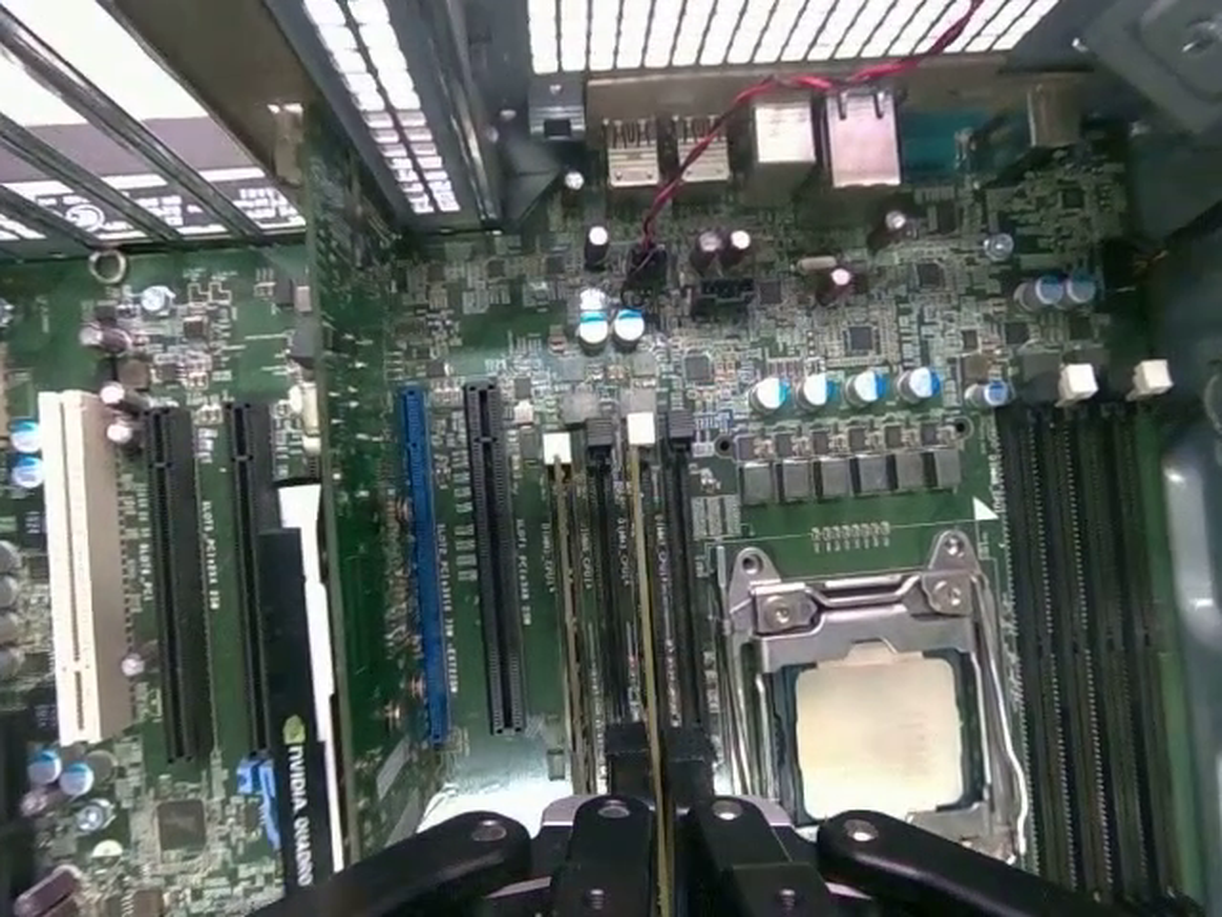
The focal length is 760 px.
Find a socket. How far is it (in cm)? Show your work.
Pixel: (879, 707)
Endpoints: (736, 713), (1002, 692)
Size in pixels = sqrt((1002 - 736)^2 + (713 - 692)^2) = 267 px
Actual size ≈ 7.3 cm
Distance = focal length * actual size / size in pixels = 760 * 7.3 / 267 = 20.8 cm
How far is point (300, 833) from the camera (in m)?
0.13
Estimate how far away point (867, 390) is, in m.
0.20
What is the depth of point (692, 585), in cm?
20.0
